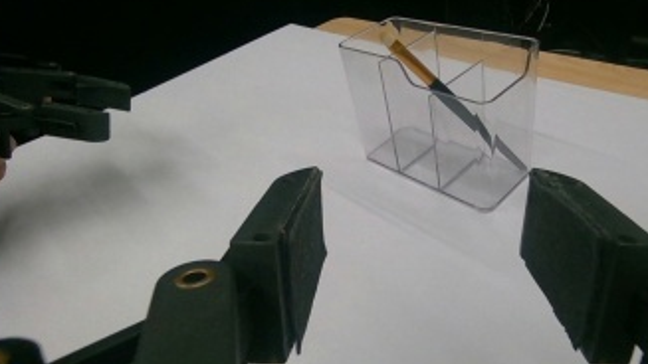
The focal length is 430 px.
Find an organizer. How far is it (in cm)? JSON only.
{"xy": [438, 111], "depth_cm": 27.1}
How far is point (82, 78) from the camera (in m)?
0.350
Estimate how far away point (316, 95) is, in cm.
47.7
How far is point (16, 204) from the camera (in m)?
0.400
